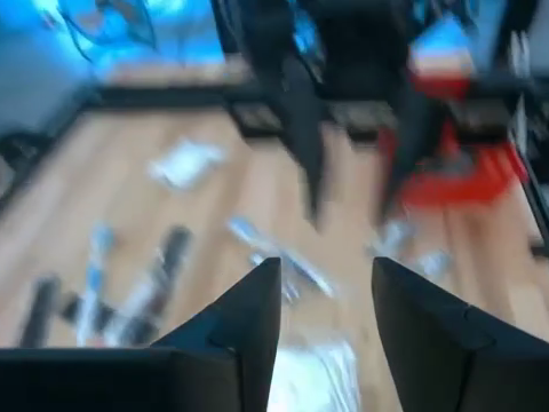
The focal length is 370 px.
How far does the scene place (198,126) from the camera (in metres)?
0.658

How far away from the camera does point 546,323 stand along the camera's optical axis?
340mm

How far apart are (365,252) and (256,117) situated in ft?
0.779

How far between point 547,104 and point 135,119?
70.8 cm

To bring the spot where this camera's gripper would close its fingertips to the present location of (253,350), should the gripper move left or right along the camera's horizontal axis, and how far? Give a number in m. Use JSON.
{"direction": "left", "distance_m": 0.021}

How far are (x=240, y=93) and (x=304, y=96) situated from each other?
0.044 m

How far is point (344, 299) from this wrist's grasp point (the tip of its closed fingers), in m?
0.299

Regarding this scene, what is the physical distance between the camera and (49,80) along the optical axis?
295.6 centimetres

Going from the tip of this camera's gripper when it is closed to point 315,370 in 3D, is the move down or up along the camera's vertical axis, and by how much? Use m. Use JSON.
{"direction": "down", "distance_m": 0.129}

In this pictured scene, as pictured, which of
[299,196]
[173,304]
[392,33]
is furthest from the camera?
[299,196]

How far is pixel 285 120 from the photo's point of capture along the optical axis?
0.761 ft

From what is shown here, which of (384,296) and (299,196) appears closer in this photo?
(384,296)

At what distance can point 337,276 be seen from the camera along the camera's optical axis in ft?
1.347

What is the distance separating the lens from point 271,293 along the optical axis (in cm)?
8.0

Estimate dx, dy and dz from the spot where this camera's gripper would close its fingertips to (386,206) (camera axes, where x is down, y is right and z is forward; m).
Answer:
(-0.020, 0.045, 0.096)

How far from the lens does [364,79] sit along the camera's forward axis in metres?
0.228

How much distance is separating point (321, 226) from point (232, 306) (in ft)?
1.308

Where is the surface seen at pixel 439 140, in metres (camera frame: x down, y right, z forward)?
(-0.040, 0.100, 0.219)

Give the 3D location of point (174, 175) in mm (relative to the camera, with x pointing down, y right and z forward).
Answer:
(-44, -144, 548)

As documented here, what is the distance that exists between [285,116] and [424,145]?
0.282ft

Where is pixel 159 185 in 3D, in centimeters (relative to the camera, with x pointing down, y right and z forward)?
(-3.0, -17.0, 56.1)

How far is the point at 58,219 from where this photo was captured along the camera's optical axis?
0.545 meters

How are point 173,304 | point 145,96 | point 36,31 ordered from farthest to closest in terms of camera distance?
point 36,31 > point 145,96 > point 173,304

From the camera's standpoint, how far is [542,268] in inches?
14.94

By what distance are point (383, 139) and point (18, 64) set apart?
3.921 meters

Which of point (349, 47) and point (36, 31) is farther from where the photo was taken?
point (36, 31)

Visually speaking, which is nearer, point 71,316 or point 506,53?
point 71,316
